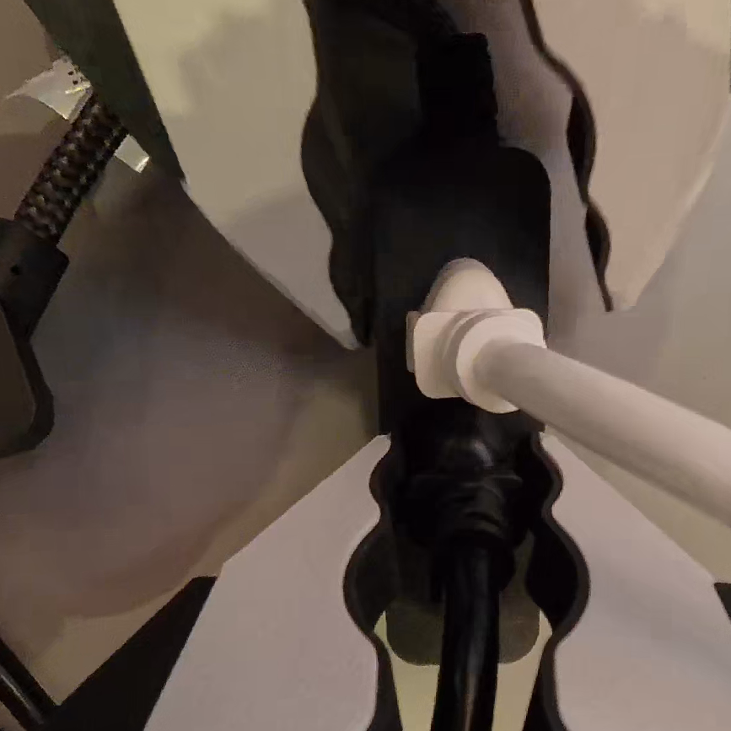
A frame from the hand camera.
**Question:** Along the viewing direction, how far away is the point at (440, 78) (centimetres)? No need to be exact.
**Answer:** Approx. 16 cm.

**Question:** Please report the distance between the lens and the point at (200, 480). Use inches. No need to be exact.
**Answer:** Approx. 7 in.

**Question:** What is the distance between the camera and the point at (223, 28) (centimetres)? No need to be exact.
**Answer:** Approx. 11 cm.

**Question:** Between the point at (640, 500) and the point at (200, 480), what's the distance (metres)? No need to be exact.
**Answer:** Approx. 0.12 m.

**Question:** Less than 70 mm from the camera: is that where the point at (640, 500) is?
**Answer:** No.

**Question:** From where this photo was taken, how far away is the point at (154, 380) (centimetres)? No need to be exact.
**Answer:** Approx. 18 cm.

